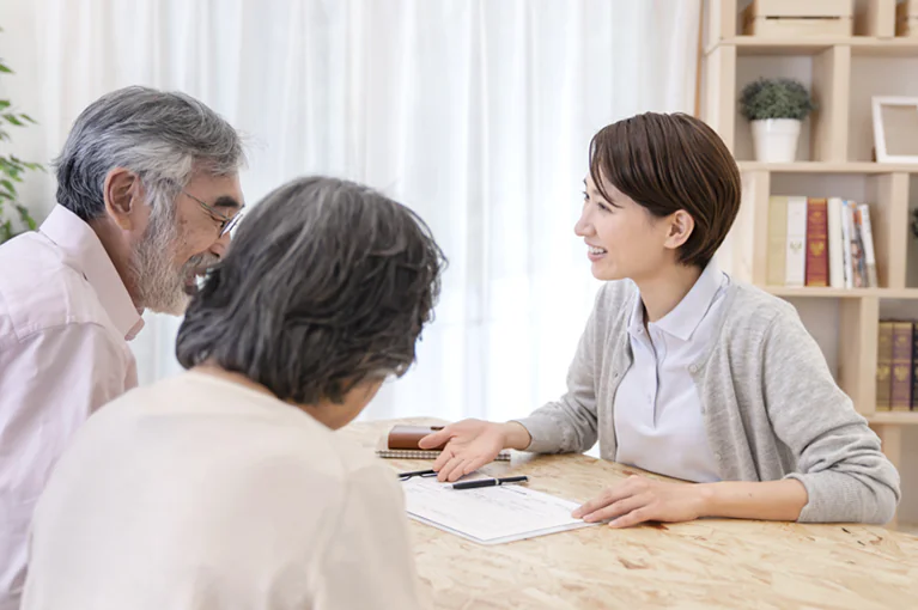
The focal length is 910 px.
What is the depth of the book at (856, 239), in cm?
323.4
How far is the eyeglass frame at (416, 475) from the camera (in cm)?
165.0
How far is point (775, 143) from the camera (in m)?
3.242
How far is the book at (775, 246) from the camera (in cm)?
323.4
